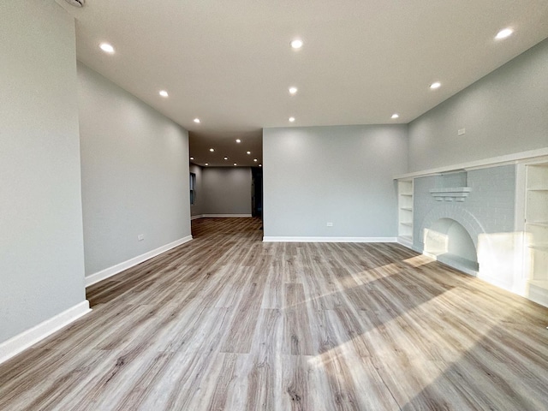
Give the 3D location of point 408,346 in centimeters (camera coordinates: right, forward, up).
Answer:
(104, 167, -108)

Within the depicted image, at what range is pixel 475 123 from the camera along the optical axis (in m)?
3.37

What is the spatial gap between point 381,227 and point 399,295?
3215 mm

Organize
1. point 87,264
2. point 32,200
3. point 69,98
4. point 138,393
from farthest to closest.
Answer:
1. point 87,264
2. point 69,98
3. point 32,200
4. point 138,393

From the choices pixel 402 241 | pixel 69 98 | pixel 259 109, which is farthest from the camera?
pixel 402 241

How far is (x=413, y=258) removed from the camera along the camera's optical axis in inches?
161

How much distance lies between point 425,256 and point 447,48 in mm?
3413

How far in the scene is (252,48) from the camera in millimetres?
2525

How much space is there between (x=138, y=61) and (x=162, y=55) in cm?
39

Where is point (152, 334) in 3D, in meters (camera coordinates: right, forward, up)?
(-1.02, 1.81, -1.08)

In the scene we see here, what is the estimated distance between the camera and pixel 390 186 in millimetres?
5375

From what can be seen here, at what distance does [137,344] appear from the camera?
1682 mm

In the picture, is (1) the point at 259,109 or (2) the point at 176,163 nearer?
(1) the point at 259,109

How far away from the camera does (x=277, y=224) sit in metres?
5.66

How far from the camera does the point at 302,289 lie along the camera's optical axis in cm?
271

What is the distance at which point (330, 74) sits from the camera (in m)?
3.07

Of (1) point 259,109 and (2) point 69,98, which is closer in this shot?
(2) point 69,98

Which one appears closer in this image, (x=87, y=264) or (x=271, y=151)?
(x=87, y=264)

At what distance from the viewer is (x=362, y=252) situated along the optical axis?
454 cm

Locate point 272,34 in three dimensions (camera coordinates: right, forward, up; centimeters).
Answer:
(-1, 232, 183)

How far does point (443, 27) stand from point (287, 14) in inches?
63.8

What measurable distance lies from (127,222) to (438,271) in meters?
5.02

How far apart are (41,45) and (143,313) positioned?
2511 mm
